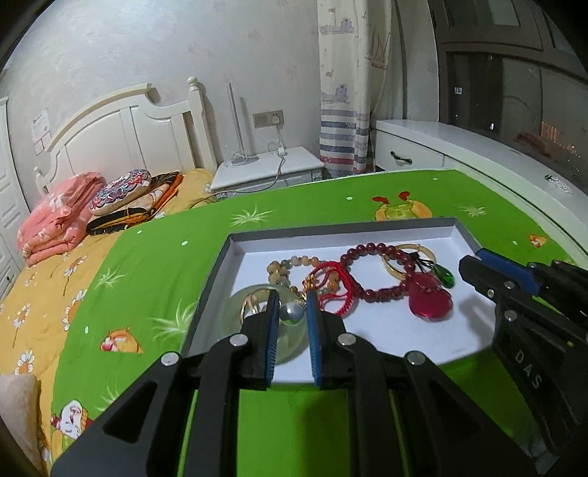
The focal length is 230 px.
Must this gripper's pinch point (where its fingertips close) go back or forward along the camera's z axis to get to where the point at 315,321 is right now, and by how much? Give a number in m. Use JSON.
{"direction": "back", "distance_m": 0.041}

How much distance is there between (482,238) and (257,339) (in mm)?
333

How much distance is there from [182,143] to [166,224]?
0.997 meters

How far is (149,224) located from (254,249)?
281mm

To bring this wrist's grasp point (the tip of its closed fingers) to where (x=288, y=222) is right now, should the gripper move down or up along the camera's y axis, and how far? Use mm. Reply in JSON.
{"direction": "up", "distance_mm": 62}

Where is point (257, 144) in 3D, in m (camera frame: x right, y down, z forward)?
(-0.213, -0.579, 1.263)

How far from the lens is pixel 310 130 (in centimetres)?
127.1

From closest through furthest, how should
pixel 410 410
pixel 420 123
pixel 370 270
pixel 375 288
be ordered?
pixel 410 410, pixel 375 288, pixel 370 270, pixel 420 123

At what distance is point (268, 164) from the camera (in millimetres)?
1076

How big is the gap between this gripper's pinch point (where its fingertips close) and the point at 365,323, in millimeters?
91

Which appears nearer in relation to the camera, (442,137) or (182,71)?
(442,137)

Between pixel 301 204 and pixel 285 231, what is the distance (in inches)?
4.64

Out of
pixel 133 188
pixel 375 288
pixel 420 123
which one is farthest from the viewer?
pixel 133 188

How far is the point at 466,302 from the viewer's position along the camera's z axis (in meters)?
0.175

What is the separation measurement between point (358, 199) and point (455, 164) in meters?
0.356

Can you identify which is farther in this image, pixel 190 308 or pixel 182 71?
pixel 182 71

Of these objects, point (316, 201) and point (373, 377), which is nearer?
point (373, 377)

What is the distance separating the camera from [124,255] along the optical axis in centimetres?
31.9

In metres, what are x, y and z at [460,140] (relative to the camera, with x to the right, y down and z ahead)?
(0.491, -0.297, 0.485)

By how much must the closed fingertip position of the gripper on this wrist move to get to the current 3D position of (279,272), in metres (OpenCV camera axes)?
(-0.014, -0.003, 0.101)

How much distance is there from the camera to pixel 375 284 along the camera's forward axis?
0.215m

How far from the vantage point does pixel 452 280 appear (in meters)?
0.194

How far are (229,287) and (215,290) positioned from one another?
0.023 meters

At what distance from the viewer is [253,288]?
0.205 metres

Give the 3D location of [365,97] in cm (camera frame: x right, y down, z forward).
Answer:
(27.2, -54.7, 70.2)

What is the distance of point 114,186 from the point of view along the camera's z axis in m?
0.838

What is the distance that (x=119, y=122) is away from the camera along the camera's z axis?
921mm
